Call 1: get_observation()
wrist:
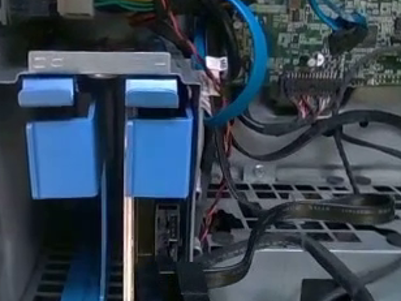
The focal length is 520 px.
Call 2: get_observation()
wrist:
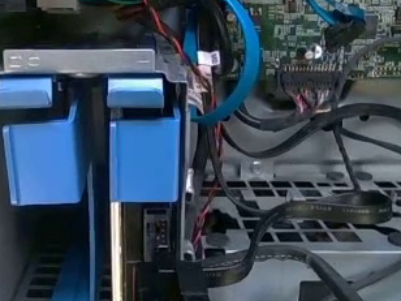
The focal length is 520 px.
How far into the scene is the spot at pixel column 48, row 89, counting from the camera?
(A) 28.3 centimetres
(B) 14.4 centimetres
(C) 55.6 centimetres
(B) 14.4 centimetres
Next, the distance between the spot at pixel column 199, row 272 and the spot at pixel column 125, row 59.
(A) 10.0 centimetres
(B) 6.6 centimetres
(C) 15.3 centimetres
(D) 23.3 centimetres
(B) 6.6 centimetres
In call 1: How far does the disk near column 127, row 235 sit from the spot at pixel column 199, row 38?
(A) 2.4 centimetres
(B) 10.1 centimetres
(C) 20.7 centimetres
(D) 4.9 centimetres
(B) 10.1 centimetres
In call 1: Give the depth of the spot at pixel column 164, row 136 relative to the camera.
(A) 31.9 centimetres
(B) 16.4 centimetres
(B) 16.4 centimetres
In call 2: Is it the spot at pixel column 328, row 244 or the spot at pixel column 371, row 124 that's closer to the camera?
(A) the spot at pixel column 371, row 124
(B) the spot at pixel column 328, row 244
(B) the spot at pixel column 328, row 244
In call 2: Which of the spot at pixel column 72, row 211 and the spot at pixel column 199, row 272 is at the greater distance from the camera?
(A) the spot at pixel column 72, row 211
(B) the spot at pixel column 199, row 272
(A) the spot at pixel column 72, row 211
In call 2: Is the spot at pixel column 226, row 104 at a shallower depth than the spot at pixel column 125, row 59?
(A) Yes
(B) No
(B) No
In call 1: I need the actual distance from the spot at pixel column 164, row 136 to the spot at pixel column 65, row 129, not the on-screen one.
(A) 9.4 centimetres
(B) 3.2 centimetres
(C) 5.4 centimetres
(B) 3.2 centimetres
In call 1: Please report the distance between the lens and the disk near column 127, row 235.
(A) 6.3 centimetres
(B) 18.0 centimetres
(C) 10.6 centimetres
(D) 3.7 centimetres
(B) 18.0 centimetres
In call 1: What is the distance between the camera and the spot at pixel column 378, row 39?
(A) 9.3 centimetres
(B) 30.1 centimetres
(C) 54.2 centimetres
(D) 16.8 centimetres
(B) 30.1 centimetres
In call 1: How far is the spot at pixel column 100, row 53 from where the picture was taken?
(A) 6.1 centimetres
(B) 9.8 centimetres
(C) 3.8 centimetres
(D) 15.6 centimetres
(D) 15.6 centimetres
